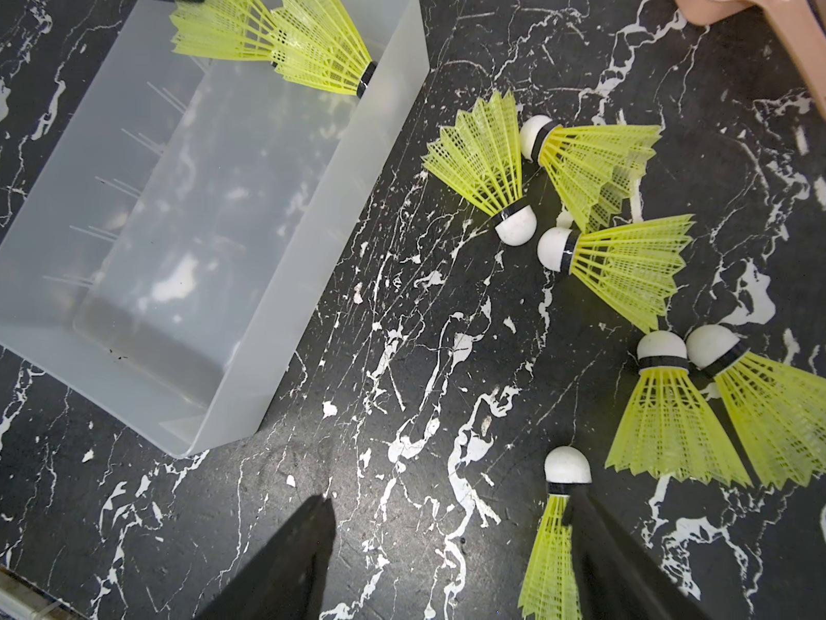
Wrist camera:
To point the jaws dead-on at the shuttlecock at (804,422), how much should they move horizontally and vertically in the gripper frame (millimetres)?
173 right; 33 down
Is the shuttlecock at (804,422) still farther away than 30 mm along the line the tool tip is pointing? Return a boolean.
true
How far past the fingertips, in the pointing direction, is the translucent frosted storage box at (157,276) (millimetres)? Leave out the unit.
181
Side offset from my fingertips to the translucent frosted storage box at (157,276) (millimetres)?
223 left
